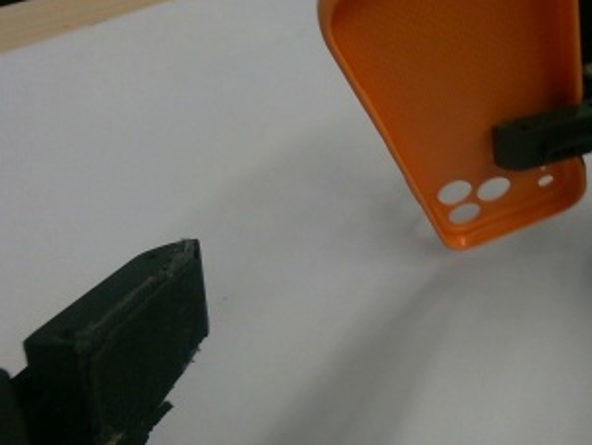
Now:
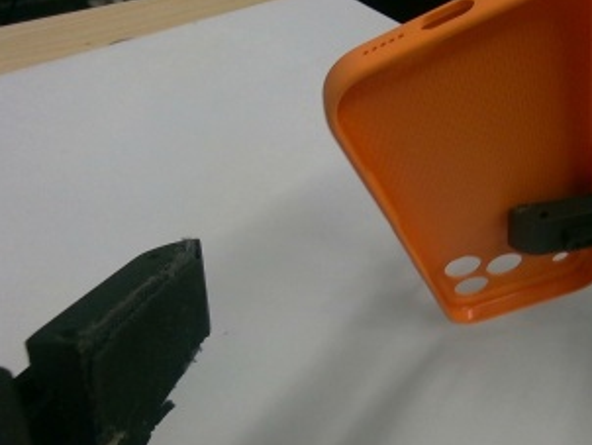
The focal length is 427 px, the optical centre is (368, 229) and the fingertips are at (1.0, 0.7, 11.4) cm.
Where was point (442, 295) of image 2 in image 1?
[438, 223]
